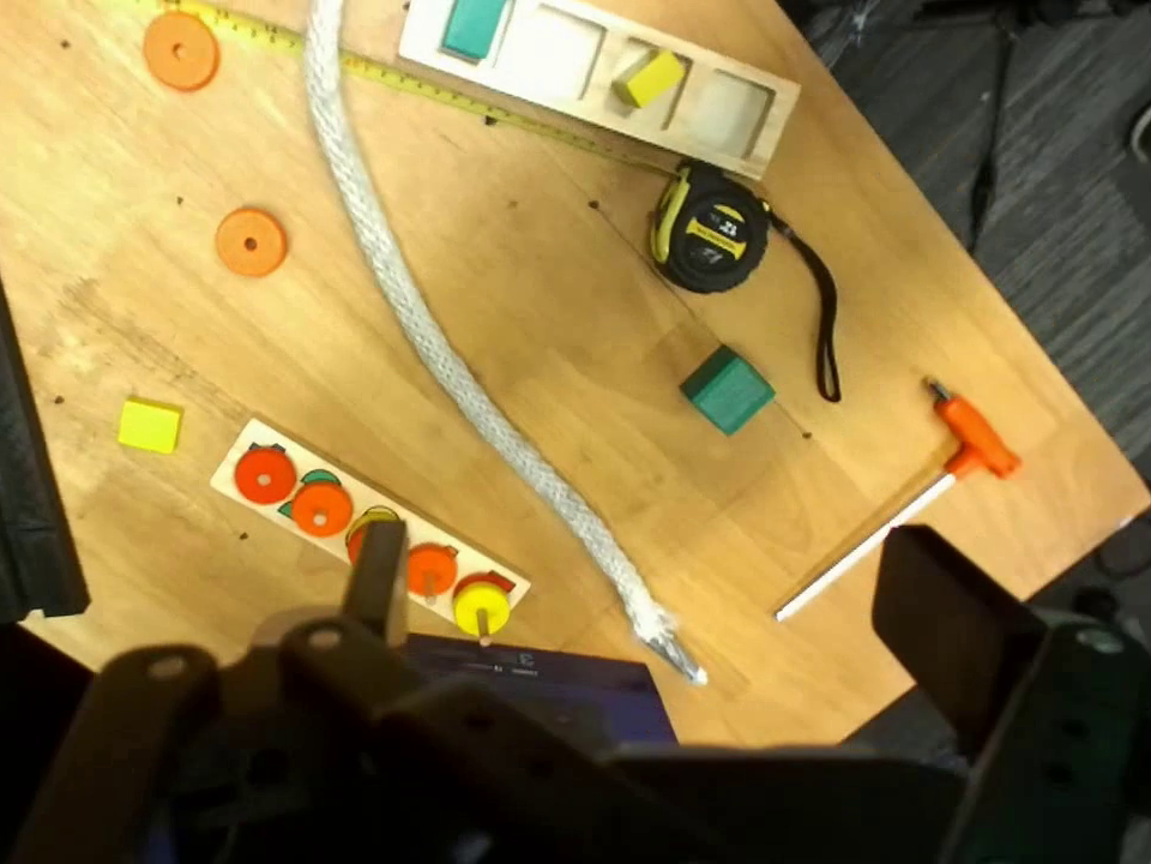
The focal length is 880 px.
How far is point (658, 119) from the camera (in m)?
0.48
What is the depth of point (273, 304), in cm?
51.6
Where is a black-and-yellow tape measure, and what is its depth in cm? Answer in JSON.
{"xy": [713, 220], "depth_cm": 47.7}
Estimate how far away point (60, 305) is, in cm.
51.1
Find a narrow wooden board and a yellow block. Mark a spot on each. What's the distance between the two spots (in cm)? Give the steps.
Narrow wooden board: at (570, 46), depth ≈ 46.7 cm
Yellow block: at (639, 88), depth ≈ 45.6 cm
Offset in the image plane ≈ 4.4 cm
Depth offset = 46.7 - 45.6 = 1.1 cm
Straight-line distance = √(offset in the image plane² + depth offset²) = √(4.4² + 1.1²) = 4.5 cm
